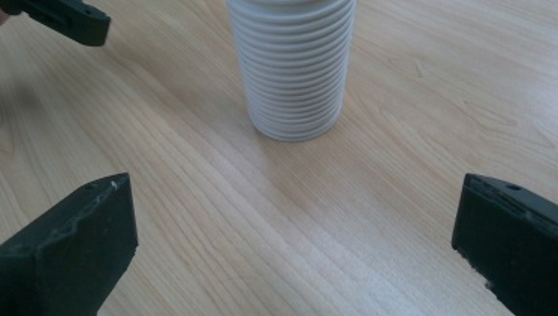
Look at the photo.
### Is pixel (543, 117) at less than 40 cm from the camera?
Yes

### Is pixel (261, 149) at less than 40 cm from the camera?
Yes

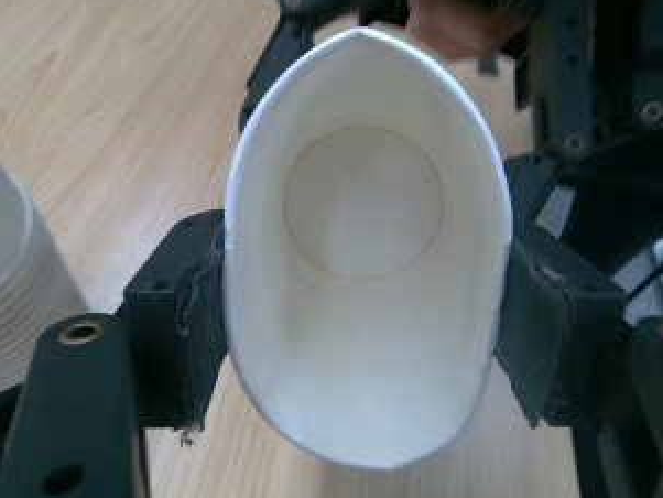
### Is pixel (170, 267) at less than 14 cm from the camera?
Yes

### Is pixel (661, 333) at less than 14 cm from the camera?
Yes

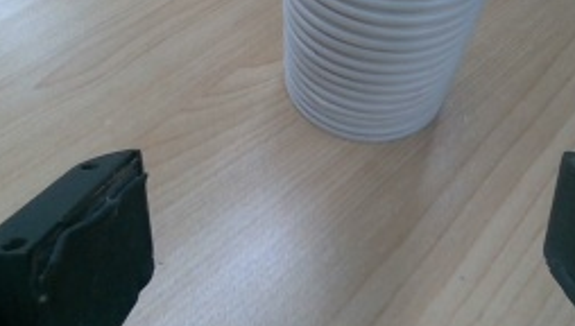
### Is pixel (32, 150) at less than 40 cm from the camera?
Yes

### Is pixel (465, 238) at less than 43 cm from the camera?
Yes

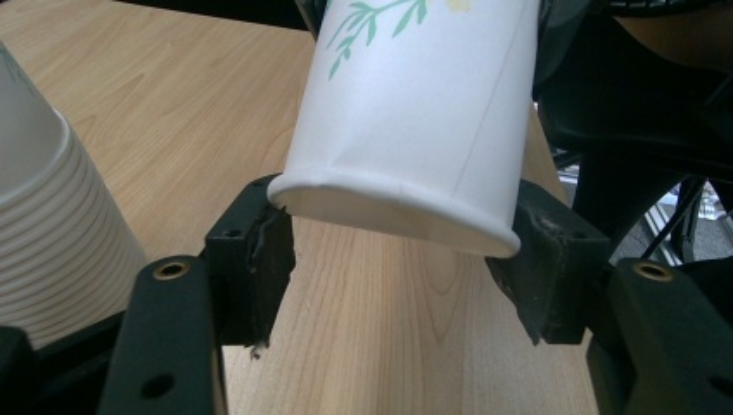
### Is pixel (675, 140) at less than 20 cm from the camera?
No

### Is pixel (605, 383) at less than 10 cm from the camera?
Yes

